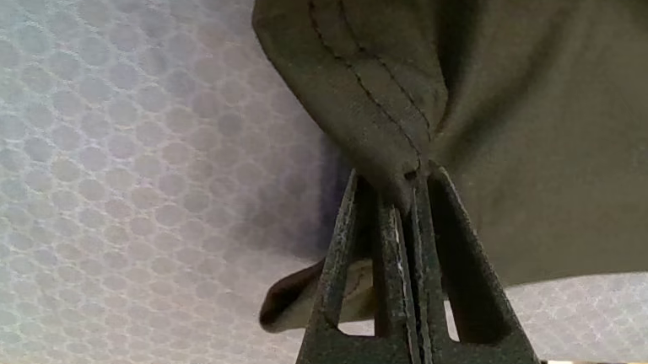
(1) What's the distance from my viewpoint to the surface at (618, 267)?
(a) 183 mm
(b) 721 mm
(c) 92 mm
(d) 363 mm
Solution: (a)
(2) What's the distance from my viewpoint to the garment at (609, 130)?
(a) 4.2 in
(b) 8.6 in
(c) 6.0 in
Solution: (c)
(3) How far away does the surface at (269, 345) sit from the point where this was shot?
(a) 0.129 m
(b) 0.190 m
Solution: (b)
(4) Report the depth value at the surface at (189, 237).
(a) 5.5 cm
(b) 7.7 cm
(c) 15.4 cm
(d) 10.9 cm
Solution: (c)
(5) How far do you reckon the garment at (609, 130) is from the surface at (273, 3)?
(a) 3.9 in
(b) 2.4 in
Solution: (a)
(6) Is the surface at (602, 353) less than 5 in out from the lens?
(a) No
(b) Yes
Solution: (a)
